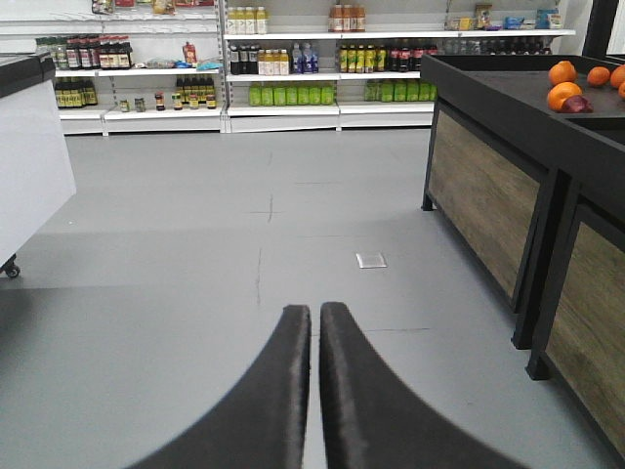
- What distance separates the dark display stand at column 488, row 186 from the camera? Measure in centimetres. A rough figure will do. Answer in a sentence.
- The dark display stand at column 488, row 186 appears at a camera distance of 172cm.
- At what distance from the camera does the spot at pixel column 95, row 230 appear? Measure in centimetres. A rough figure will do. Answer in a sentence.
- From the viewpoint of this photo, the spot at pixel column 95, row 230 is 237cm away.
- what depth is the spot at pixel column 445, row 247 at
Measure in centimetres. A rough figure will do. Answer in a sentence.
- The spot at pixel column 445, row 247 is at a depth of 217cm.
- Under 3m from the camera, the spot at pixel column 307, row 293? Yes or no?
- Yes
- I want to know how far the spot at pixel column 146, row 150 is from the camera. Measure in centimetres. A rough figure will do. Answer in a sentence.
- Relative to the camera, the spot at pixel column 146, row 150 sits at a depth of 355cm.
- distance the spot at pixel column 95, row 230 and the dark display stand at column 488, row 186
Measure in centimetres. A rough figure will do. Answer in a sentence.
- Measured in 3D, the distance from the spot at pixel column 95, row 230 to the dark display stand at column 488, row 186 is 180cm.
